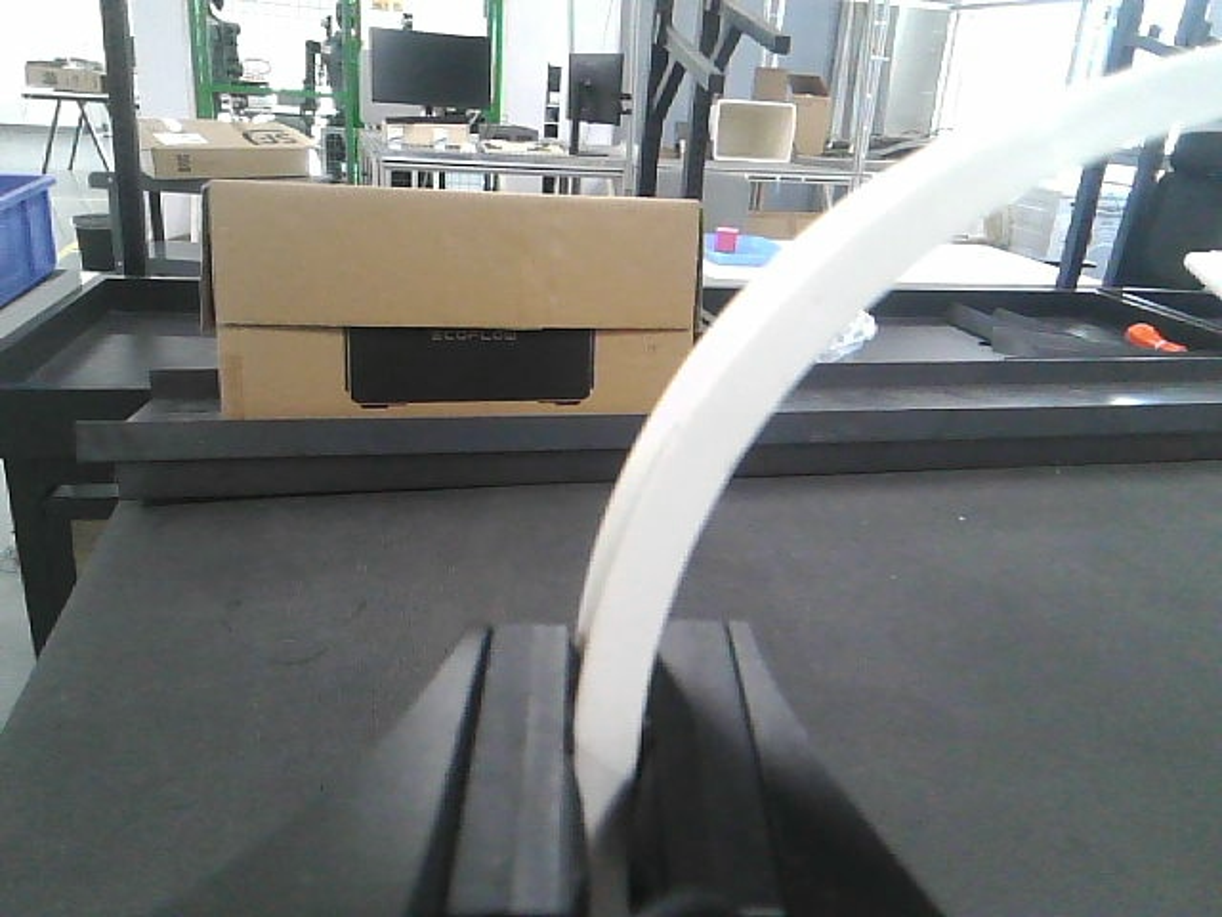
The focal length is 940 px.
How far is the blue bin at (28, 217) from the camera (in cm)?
146.4
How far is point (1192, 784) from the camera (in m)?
0.60
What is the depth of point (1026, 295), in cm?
205.0
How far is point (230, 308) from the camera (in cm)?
84.2
